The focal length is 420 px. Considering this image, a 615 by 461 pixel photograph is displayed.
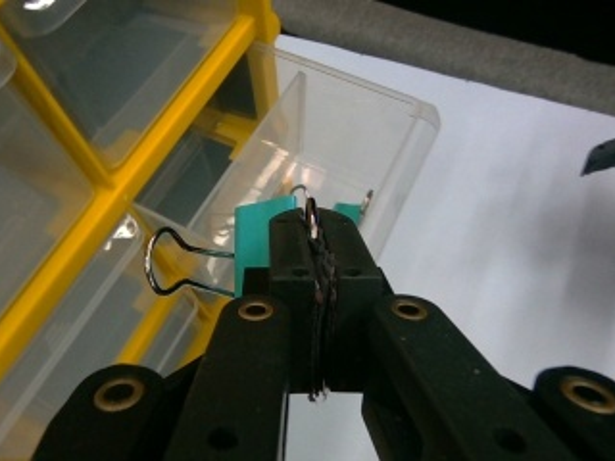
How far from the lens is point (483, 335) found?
35.8 centimetres

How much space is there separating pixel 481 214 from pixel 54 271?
0.367 metres

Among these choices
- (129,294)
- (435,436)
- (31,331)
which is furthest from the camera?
(129,294)

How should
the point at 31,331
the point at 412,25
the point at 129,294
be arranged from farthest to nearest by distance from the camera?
the point at 412,25, the point at 129,294, the point at 31,331

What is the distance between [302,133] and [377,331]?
0.212m

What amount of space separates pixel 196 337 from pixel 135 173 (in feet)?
0.600

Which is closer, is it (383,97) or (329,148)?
(383,97)

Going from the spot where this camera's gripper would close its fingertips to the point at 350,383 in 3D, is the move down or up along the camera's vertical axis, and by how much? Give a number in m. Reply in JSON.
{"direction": "down", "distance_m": 0.023}

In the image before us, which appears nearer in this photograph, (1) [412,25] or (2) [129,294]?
(2) [129,294]

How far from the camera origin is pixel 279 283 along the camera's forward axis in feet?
0.264

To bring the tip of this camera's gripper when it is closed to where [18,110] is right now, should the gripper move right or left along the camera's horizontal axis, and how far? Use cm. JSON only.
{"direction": "left", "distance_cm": 8.9}

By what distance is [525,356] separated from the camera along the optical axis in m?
0.351

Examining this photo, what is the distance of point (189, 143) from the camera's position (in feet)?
0.974

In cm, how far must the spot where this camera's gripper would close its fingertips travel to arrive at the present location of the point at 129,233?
10.5

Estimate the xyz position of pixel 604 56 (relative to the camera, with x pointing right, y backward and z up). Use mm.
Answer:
(823, -1238, 486)

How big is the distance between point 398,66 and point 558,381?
490 millimetres

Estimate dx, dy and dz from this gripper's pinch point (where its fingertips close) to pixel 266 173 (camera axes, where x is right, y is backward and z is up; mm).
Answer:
(-23, -129, 41)

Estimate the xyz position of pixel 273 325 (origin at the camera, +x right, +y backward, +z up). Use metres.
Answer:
(-0.006, -0.070, -0.016)

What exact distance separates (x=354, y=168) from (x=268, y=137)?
72mm

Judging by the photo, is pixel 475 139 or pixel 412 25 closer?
pixel 475 139

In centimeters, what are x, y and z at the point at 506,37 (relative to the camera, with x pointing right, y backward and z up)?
(58.1, -127.9, 56.9)

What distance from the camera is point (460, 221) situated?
15.98 inches

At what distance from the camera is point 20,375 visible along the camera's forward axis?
6.06 inches

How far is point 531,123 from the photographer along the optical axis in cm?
45.8

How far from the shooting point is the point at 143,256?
211 mm

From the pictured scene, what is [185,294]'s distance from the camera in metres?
0.260
